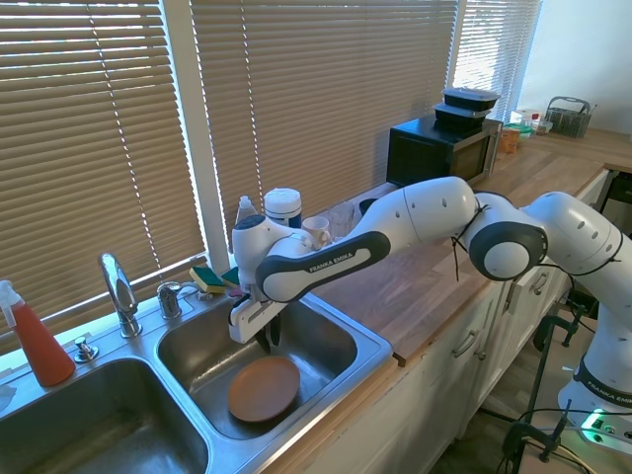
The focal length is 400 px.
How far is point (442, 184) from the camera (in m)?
0.695
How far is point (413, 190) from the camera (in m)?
0.712
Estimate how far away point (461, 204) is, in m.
0.680
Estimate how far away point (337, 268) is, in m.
0.712
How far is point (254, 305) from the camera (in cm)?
86.2
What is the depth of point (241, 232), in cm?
79.3
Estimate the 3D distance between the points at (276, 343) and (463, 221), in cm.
54.2
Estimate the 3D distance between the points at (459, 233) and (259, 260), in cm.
39.5
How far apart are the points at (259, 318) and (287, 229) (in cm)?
21.9
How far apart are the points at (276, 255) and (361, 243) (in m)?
0.168
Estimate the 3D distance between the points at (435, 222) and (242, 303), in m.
0.434
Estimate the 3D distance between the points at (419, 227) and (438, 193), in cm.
6.9
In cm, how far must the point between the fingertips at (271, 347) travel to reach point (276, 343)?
1.6
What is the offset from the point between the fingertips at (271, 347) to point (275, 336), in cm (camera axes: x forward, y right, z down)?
-1.1, 1.1, -3.0
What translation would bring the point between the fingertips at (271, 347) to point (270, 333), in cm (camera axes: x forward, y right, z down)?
-0.4, -0.2, -3.5
